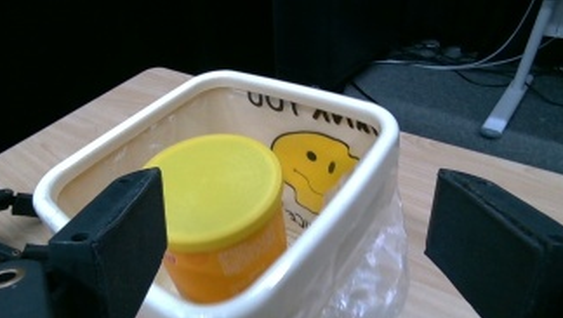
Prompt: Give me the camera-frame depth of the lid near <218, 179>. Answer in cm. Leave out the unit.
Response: 17.3

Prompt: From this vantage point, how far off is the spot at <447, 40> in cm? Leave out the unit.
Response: 187.9

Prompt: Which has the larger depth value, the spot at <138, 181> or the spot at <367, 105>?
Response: spot at <367, 105>

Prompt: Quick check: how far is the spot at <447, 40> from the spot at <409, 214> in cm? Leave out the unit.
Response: 178.8

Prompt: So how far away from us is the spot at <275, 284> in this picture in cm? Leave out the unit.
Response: 13.6

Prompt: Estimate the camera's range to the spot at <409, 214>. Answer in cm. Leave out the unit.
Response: 34.7

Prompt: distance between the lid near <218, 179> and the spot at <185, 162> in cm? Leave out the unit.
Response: 2.3

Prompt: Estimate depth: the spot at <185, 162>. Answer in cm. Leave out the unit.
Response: 18.5

